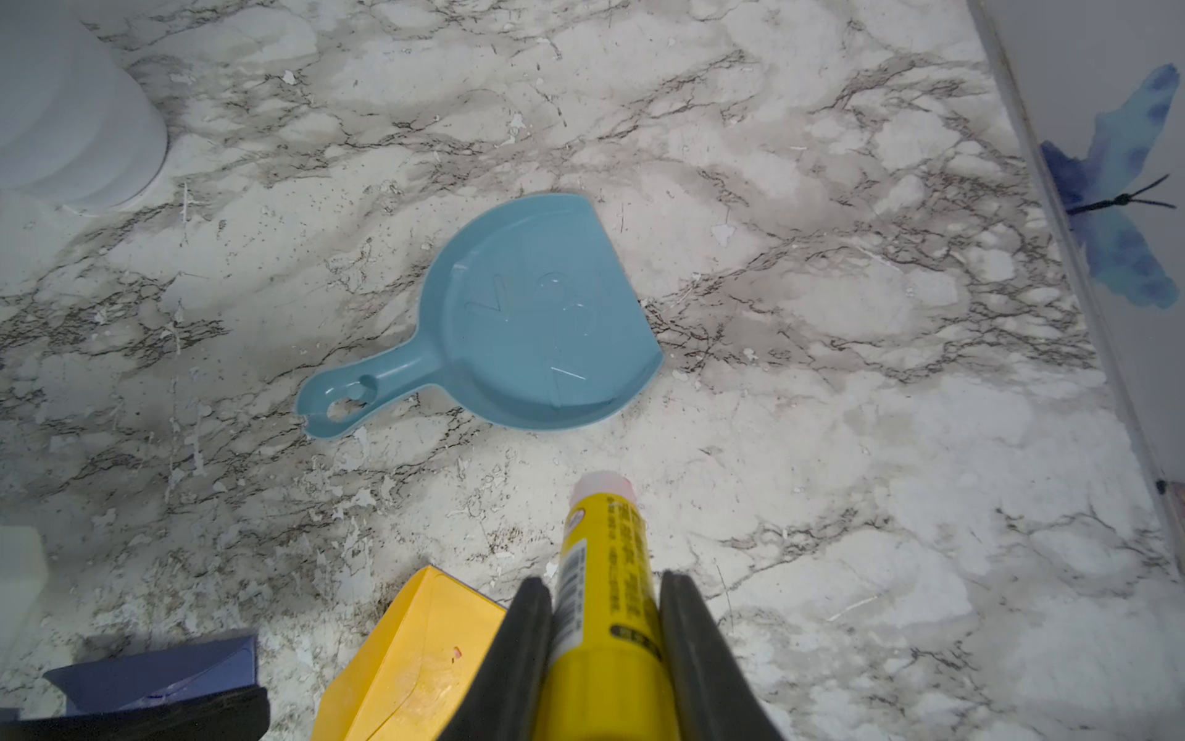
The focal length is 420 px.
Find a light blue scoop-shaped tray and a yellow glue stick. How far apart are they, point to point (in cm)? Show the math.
Light blue scoop-shaped tray: pixel (537, 343), depth ≈ 26.8 cm
Yellow glue stick: pixel (607, 698), depth ≈ 5.8 cm
Offset in the image plane ≈ 7.0 cm
Depth offset = 26.8 - 5.8 = 21.0 cm
Total distance = √(offset in the image plane² + depth offset²) = √(7.0² + 21.0²) = 22.1 cm
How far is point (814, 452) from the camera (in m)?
0.25
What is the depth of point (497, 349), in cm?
26.7
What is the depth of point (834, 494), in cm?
24.7
